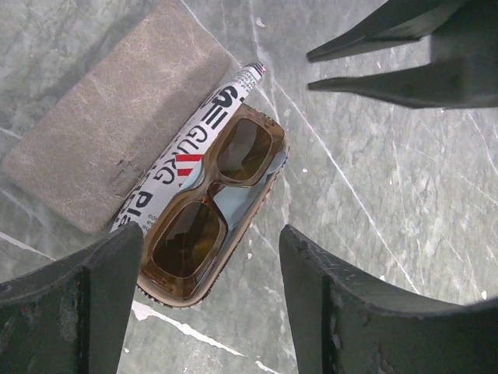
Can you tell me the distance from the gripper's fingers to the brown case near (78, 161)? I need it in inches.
3.8 inches

